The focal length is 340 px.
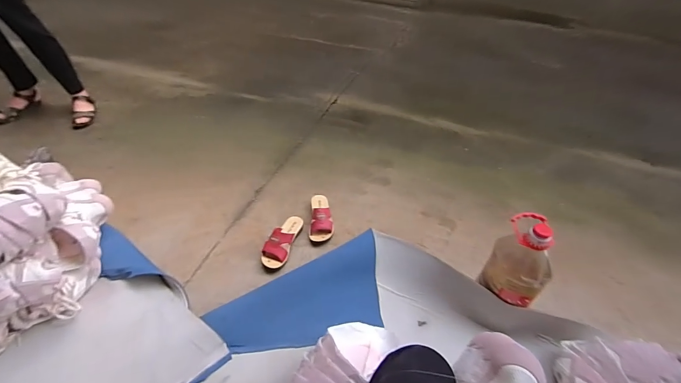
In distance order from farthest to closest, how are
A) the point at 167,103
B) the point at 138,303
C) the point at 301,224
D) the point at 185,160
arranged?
the point at 167,103 > the point at 185,160 > the point at 301,224 > the point at 138,303

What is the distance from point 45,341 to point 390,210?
116.5cm

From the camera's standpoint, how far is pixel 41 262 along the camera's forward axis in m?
0.86

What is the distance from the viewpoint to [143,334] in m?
0.94

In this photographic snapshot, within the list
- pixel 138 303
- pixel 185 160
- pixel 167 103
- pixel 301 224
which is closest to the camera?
pixel 138 303

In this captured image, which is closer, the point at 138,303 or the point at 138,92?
the point at 138,303

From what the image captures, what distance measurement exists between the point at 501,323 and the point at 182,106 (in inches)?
76.02

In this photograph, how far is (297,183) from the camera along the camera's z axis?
150.0cm

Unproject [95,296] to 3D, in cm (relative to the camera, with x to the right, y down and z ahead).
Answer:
(-71.7, 30.5, 98.2)

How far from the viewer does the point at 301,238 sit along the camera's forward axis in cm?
122.6

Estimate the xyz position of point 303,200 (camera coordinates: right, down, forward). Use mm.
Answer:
(-154, 38, 1390)

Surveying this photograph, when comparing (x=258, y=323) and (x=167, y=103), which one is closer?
(x=258, y=323)

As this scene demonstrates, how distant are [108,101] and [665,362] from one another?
8.392 ft

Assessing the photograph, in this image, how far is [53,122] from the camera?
1.74 metres

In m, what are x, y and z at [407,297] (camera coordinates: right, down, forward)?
(0.211, 0.333, 1.074)

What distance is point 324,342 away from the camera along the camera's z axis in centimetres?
79.7

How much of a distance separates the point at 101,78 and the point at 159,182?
116.2 cm

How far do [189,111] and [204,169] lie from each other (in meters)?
0.56

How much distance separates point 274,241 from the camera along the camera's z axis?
44.35 inches

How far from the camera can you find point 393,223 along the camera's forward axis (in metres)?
1.35

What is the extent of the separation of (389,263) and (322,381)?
1.582 ft

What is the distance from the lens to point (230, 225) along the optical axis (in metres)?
1.25

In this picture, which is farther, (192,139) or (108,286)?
(192,139)
